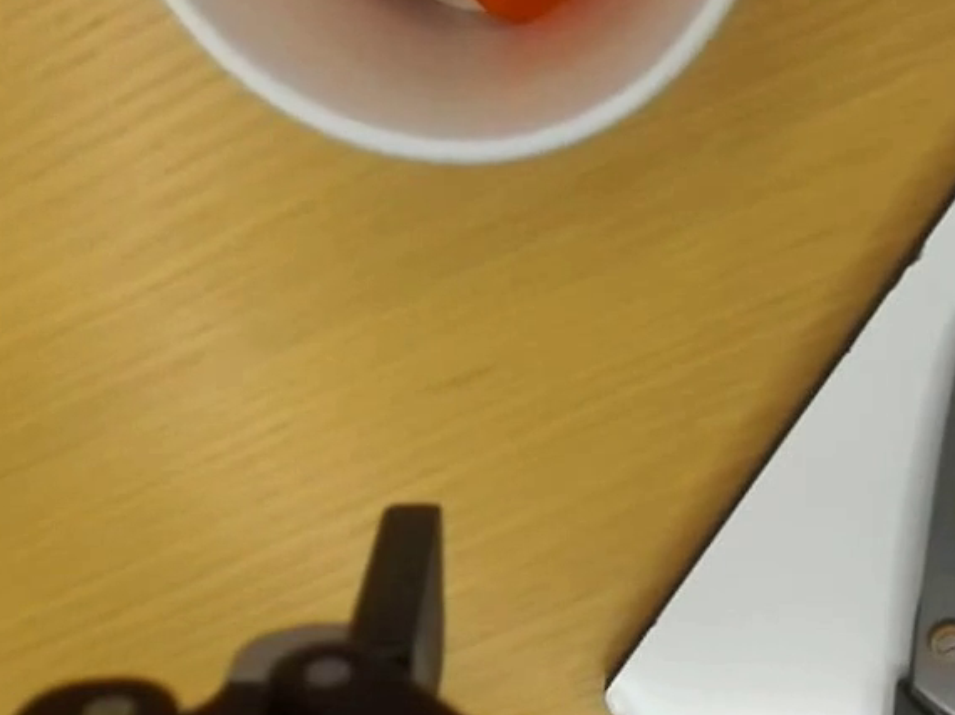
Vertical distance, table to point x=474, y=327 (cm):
0.0
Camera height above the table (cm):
28.1
